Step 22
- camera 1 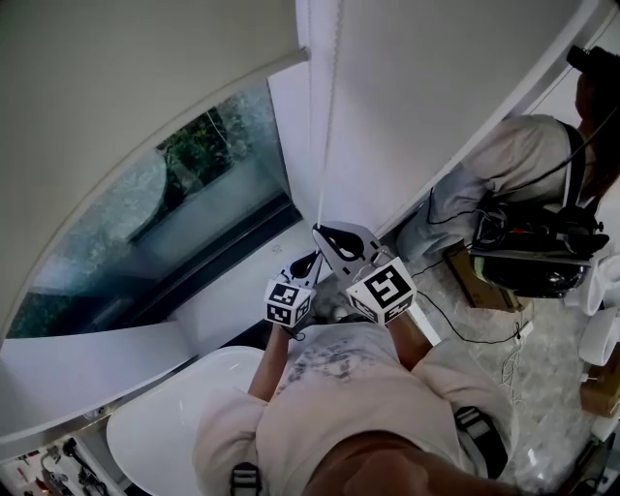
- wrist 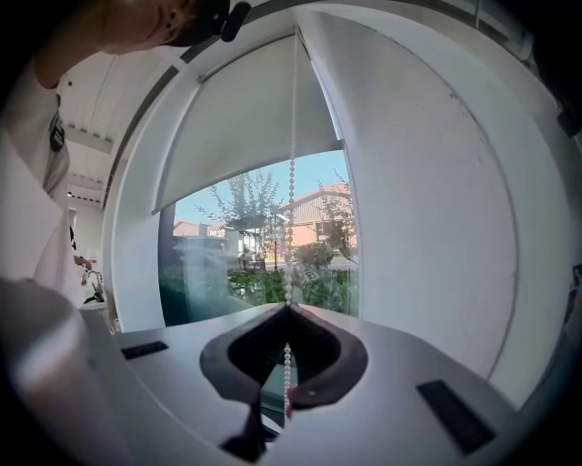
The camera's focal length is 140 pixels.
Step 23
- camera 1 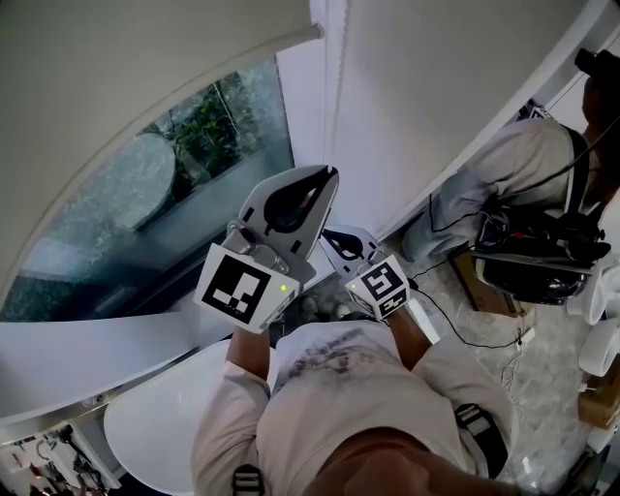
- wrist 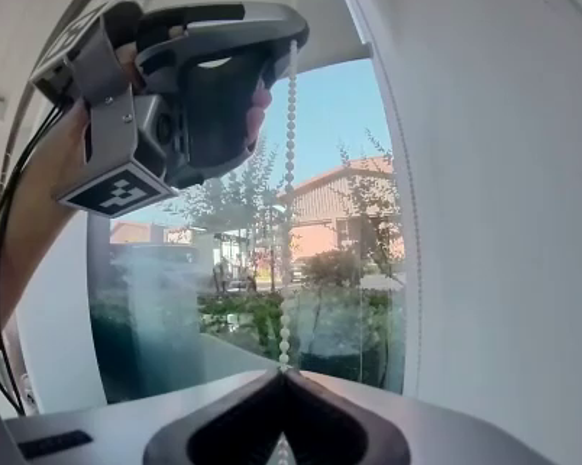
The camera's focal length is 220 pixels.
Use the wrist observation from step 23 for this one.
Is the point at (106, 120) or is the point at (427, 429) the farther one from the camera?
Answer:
point at (106, 120)
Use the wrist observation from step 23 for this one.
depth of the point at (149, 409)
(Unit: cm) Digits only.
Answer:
5
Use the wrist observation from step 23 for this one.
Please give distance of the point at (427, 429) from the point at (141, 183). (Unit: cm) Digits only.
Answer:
19
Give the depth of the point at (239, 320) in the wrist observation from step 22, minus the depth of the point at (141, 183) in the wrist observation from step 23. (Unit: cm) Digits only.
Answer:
-6
